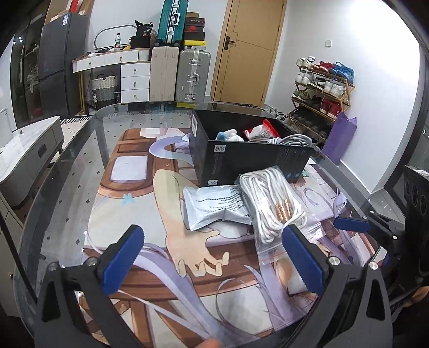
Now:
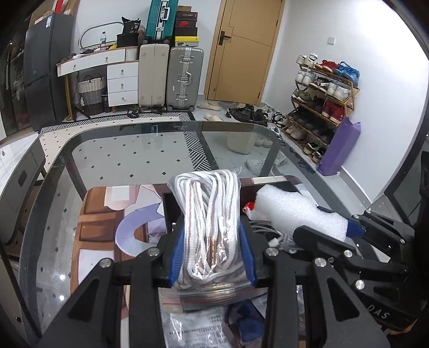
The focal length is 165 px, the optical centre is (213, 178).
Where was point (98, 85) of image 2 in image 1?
[111, 83]
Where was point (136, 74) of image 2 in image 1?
[148, 74]
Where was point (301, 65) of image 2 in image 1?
[300, 67]
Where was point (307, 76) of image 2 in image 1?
[306, 77]
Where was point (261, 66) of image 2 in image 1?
[264, 69]
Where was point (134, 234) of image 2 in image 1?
[164, 148]
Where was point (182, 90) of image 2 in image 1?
[191, 90]
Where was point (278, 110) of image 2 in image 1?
[279, 110]
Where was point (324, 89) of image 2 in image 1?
[321, 88]
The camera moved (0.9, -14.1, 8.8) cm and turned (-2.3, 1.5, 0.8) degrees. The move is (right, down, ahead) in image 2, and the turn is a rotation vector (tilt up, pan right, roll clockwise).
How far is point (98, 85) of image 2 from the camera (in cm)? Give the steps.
Same point in image 1: (111, 83)
Lens distortion: too large to triangulate
Estimated depth ≈ 123.0 cm
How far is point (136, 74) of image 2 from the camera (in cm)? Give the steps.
Same point in image 1: (148, 74)
Lens distortion: too large to triangulate
Estimated depth ≈ 130.2 cm
